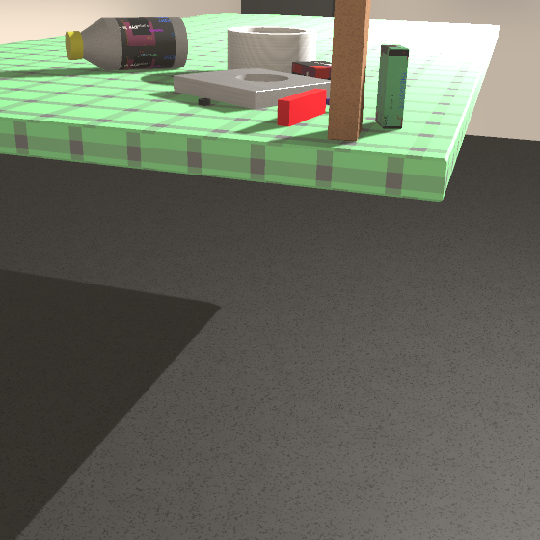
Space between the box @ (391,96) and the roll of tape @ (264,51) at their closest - 0.23 m
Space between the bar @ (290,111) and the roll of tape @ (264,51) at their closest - 0.18 m
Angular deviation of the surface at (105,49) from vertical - 5°
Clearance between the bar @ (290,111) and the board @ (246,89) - 0.04 m
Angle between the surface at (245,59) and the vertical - 0°
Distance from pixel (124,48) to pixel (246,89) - 0.23 m
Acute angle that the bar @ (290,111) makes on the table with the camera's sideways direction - 62°
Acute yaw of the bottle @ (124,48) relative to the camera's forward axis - 63°
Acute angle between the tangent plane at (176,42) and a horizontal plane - 84°
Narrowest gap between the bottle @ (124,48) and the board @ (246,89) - 0.11 m
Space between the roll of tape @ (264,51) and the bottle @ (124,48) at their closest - 0.05 m
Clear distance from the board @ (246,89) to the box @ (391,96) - 0.10 m
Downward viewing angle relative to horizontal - 23°
